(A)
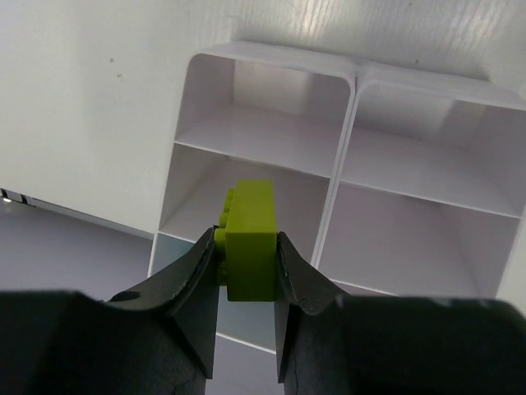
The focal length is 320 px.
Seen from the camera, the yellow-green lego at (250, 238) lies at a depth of 4.8 inches.
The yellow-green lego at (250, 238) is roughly 1.0 inches across.
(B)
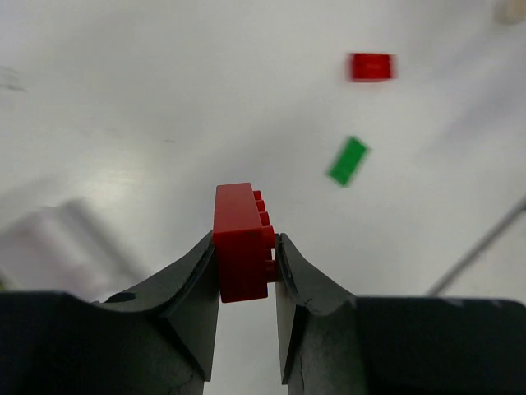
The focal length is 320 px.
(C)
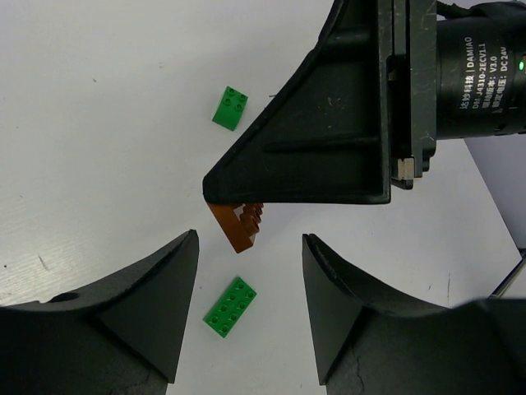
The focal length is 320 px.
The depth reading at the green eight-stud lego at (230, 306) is 14.8 inches.
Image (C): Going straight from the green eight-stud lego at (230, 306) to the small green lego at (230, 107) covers 9.7 inches.
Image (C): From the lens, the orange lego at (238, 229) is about 6.1 inches away.
